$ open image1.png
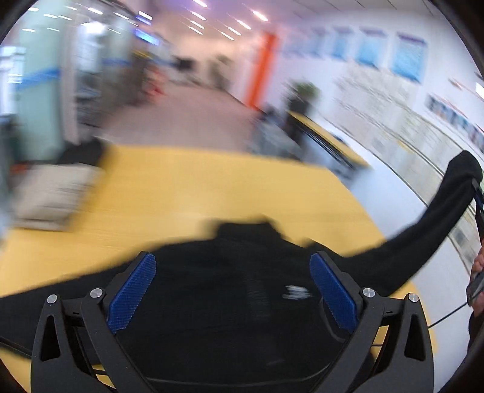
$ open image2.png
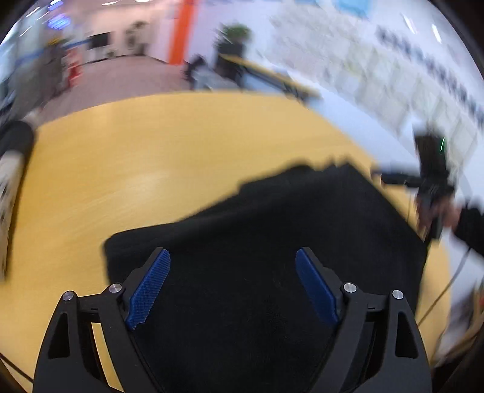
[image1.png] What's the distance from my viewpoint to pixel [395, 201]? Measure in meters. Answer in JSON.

{"answer_m": 1.33}

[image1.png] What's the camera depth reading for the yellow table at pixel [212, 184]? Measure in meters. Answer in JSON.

{"answer_m": 0.67}

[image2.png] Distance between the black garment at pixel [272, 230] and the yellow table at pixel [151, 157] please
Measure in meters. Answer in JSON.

{"answer_m": 0.24}

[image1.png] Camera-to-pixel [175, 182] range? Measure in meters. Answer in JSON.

{"answer_m": 0.64}

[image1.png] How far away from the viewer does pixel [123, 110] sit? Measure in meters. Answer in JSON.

{"answer_m": 3.12}

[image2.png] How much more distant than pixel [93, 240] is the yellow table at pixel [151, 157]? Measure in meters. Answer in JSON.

{"answer_m": 0.12}

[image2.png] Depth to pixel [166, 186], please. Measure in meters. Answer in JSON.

{"answer_m": 0.28}

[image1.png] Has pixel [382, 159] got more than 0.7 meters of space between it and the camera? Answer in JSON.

{"answer": true}

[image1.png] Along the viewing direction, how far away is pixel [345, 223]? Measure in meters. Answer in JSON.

{"answer_m": 0.67}

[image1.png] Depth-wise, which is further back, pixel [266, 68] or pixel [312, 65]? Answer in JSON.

{"answer": "pixel [266, 68]"}

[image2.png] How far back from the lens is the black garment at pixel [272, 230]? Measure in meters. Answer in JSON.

{"answer_m": 0.26}

